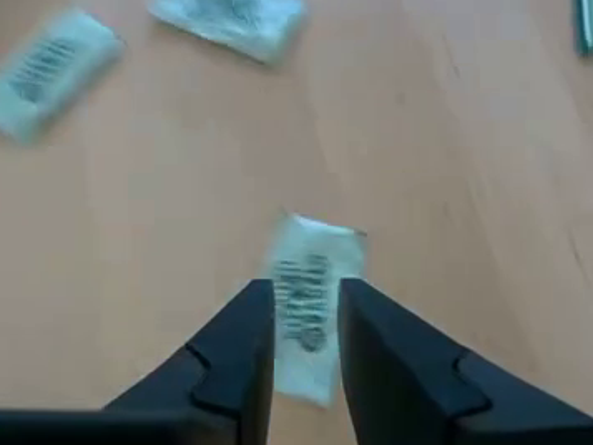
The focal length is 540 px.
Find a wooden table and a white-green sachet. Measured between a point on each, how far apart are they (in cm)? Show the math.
Wooden table: pixel (450, 156), depth ~ 19.9 cm
White-green sachet: pixel (309, 306), depth ~ 18.7 cm
Difference across the image ~ 7.6 cm
Depth difference = 19.9 - 18.7 = 1.2 cm
Straight-line distance = sqrt(difference across the image**2 + depth difference**2) = sqrt(7.6**2 + 1.2**2) = 7.7 cm
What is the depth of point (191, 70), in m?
0.22
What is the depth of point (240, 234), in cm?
19.8
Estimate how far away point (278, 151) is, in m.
0.21
